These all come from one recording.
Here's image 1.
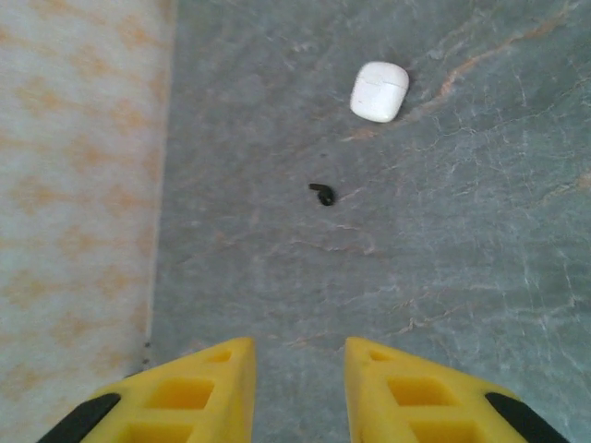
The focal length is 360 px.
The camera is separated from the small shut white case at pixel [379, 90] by 285 millimeters.
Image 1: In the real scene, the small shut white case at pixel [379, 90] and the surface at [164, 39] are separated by 524 millimeters, point to point.
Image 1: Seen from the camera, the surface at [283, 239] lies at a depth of 383 millimeters.
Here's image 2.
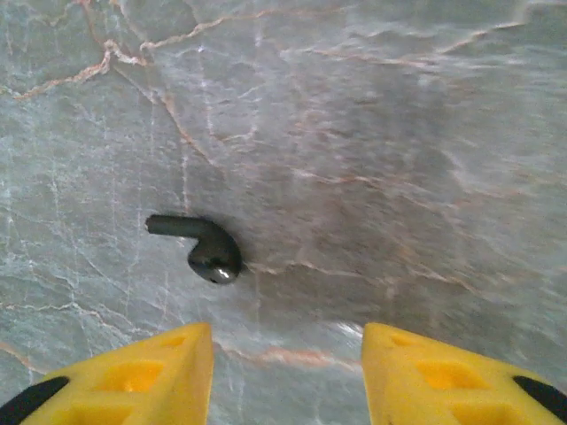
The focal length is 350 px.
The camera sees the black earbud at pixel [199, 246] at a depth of 100 millimeters.
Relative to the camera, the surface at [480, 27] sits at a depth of 75 millimeters.
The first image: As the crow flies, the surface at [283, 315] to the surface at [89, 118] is 458 millimeters.
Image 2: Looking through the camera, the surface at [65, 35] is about 103 millimeters away.
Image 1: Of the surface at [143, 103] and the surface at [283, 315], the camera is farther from the surface at [143, 103].
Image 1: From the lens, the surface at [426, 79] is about 278 millimeters away.
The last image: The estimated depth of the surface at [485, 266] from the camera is 87 millimeters.
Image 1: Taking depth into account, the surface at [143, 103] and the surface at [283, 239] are 424 millimeters apart.
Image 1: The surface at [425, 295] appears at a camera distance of 274 millimeters.
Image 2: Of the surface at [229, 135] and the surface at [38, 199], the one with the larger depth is the surface at [38, 199].
